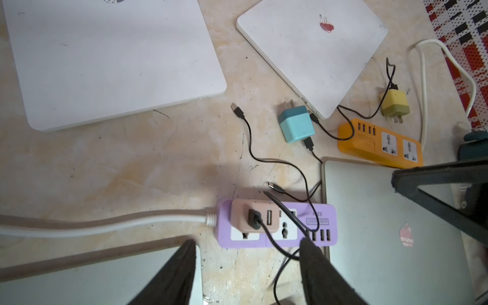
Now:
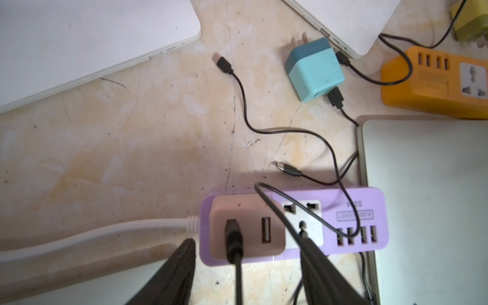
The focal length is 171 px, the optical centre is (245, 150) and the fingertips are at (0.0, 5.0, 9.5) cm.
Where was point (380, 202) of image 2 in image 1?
[333, 214]
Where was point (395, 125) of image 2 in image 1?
[345, 165]
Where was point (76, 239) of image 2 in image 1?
[120, 225]
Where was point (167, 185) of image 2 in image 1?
[192, 191]
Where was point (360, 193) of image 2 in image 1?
[321, 207]
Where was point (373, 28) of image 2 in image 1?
[333, 102]
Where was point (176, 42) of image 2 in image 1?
[211, 94]
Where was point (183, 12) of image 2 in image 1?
[216, 74]
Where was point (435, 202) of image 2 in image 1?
[367, 219]
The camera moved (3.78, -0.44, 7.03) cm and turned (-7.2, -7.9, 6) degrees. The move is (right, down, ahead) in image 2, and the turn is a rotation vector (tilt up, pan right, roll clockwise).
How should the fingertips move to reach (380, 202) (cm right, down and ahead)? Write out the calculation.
Same point in image 1: (333, 214)
Lens distortion: small, but non-square pixels can throw off triangulation
Estimated depth ≈ 14.8 cm
Right of the camera ≈ 11.6 cm
Down from the camera ≈ 4.2 cm
From the fingertips = (right, down, depth) − fingertips = (11.6, 4.2, 14.8) − (0.0, 5.0, 9.5) = (11.6, -0.8, 5.3) cm
Between the fingers? no
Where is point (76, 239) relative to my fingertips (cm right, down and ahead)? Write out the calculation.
Same point in image 1: (120, 225)
Lens distortion: small
Corrected for the turn = (120, 225) rotated by (7.2, 7.9, -6) degrees = (164, 206)
Parallax in x = 164 − 76 = 88 px
Pixels from centre = 164 − 245 = -81 px
Depth = (focal length × move right − pixels from centre × move ahead) / parallax = (171 × 3.78 − (-81) × 7.03) / 88 = (646.38 − (-569.43)) / 88 = 1215.81 / 88 = 13.8 cm
Right of the camera ≈ -13.7 cm
Down from the camera ≈ 6.7 cm
From the fingertips = (right, down, depth) − fingertips = (-13.7, 6.7, 13.8) − (0.0, 5.0, 9.5) = (-13.7, 1.7, 4.3) cm
Between the fingers? no
